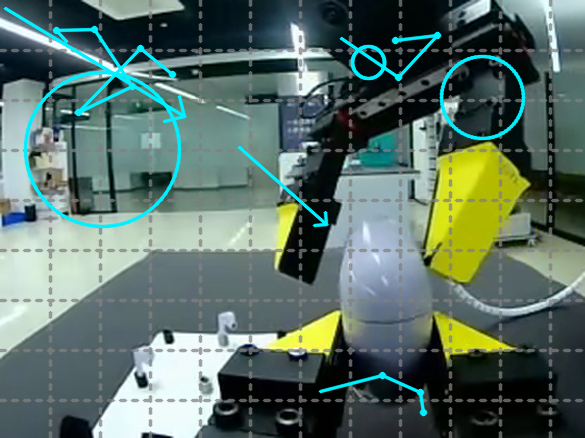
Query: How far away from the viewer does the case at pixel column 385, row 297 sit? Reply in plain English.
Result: Close to 10.1 cm.
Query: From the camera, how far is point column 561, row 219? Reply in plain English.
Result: Looks like 277.4 cm.
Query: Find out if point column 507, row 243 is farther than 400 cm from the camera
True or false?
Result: False.
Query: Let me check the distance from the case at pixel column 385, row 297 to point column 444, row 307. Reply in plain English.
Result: Best guess: 34.9 cm.
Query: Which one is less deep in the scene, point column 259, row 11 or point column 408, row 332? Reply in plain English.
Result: Point column 408, row 332.
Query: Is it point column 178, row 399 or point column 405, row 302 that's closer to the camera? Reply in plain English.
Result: Point column 405, row 302, by the look of it.
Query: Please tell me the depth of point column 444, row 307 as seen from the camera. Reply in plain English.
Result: 40.5 cm, roughly.
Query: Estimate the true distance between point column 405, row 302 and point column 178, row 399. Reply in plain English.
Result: About 24.4 cm apart.
